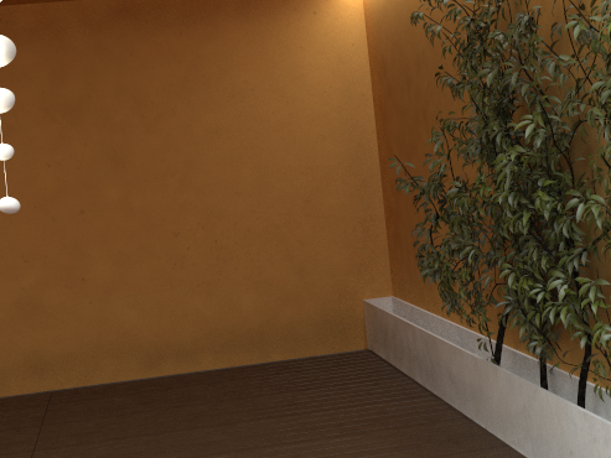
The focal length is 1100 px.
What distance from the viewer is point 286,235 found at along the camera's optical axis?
29.1 feet

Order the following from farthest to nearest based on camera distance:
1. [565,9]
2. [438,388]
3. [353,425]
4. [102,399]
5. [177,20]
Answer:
[177,20]
[102,399]
[438,388]
[353,425]
[565,9]

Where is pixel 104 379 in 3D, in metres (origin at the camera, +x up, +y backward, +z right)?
(-1.16, -8.67, -1.56)

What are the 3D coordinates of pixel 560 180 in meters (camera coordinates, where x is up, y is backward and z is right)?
(0.21, -4.79, 1.11)

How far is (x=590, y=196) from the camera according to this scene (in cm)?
452

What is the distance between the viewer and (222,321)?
880 centimetres

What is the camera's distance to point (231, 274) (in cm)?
879

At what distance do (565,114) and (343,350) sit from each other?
451 cm

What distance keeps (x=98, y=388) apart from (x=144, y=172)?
1.68m

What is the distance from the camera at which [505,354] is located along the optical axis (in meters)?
6.38

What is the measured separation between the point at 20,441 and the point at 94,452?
72 cm

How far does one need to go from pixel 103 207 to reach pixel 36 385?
1.46m

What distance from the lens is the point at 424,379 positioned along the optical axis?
7334 millimetres

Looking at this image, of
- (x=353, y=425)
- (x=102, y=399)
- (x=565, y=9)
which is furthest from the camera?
(x=102, y=399)

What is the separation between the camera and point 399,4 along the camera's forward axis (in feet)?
25.5

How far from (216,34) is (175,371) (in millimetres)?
2695

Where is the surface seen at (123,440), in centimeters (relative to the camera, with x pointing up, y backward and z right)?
(-126, -673, -110)

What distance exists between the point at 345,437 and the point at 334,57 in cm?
364

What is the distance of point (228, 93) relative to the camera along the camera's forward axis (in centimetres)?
872

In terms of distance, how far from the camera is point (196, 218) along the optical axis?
8730 millimetres

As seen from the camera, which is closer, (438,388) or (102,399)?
(438,388)

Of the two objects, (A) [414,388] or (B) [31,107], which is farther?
(B) [31,107]

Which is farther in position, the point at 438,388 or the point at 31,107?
the point at 31,107
